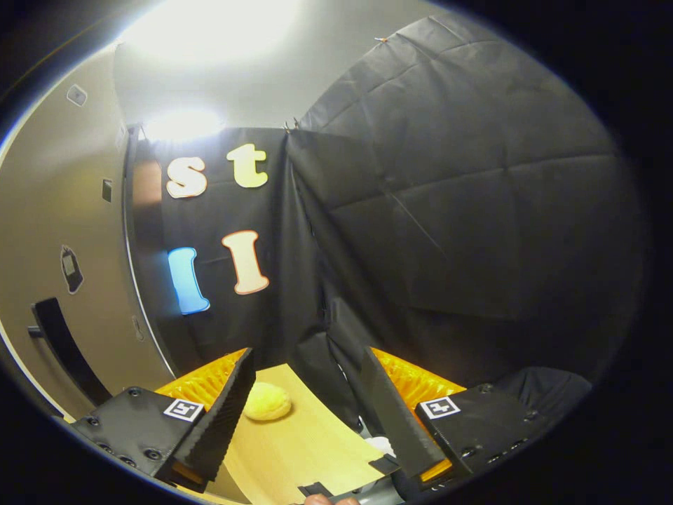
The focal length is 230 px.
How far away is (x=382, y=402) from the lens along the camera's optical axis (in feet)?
0.300

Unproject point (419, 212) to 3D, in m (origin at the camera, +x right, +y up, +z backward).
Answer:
(0.202, 0.107, -0.507)

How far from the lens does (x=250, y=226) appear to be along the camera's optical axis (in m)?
0.966

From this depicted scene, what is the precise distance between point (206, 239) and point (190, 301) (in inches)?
11.94

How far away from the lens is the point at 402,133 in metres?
0.486

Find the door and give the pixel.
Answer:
[60, 231]

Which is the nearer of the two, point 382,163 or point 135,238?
point 135,238

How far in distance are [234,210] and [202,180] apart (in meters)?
0.224

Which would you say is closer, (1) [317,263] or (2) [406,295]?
(2) [406,295]

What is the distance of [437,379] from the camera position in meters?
0.094

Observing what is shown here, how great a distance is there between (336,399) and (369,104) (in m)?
1.511

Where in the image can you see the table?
(306, 449)

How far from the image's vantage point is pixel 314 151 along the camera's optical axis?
0.876 metres

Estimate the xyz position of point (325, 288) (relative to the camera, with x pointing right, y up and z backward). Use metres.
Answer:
(-0.049, -0.194, -1.048)

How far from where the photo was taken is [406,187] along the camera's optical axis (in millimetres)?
521

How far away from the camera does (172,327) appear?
1.348 feet

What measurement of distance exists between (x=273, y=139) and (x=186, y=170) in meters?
0.521

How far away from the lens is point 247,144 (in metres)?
0.979
